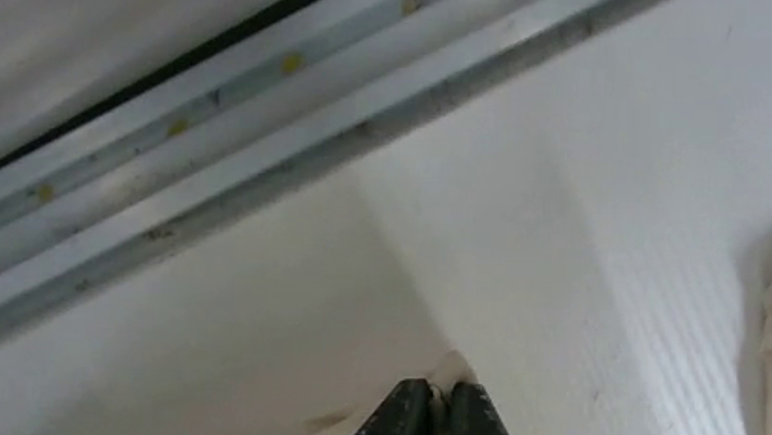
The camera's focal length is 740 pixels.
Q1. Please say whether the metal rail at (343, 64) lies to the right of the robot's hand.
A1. No.

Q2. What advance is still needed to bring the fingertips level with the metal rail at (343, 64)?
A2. ~122 millimetres.

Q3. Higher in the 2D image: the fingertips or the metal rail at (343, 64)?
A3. The metal rail at (343, 64).

